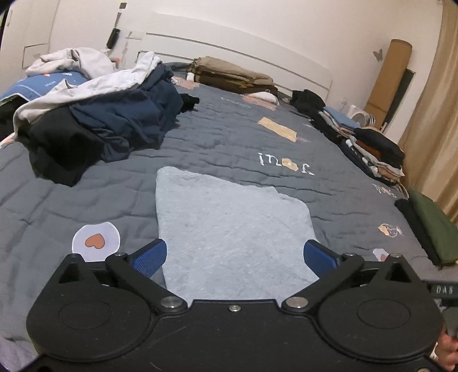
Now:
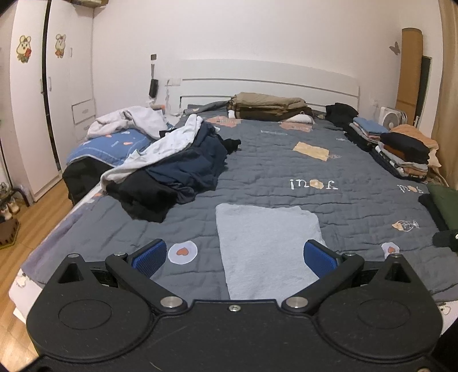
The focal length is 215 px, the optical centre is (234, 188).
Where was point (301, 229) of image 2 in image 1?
[287, 221]
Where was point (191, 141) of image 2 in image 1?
[139, 82]
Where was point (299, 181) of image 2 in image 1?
[269, 156]
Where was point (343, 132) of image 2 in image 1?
[308, 119]
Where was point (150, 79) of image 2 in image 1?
[112, 28]
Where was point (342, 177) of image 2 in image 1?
[316, 162]
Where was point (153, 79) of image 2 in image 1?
[115, 29]
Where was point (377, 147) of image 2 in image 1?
[348, 141]
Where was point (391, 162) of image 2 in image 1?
[364, 159]
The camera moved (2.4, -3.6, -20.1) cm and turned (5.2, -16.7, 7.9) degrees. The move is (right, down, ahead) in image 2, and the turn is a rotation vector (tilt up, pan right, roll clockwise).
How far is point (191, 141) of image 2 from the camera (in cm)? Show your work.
Same point in image 1: (139, 82)
Lens distortion: too large to triangulate
Depth by eye ~ 75.9 cm
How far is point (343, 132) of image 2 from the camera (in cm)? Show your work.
Same point in image 1: (308, 119)
Lens distortion: too large to triangulate
Depth by eye ~ 151.3 cm
